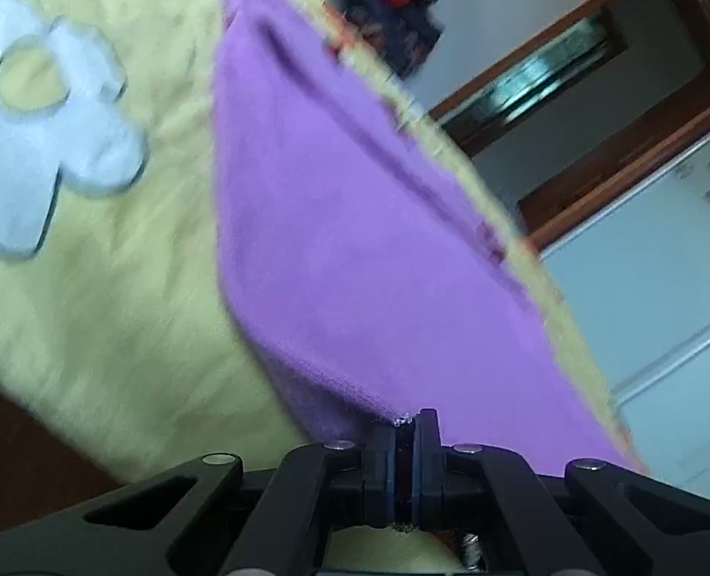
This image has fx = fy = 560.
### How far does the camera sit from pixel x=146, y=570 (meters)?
It's about 0.061 meters away.

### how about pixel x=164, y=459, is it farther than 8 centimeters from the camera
yep

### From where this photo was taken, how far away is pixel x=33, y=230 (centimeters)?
14.6 centimeters from the camera.

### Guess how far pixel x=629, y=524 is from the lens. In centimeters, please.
6.8 centimeters.

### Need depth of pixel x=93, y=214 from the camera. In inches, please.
Estimated at 6.2 inches.

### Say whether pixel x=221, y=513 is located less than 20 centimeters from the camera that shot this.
yep

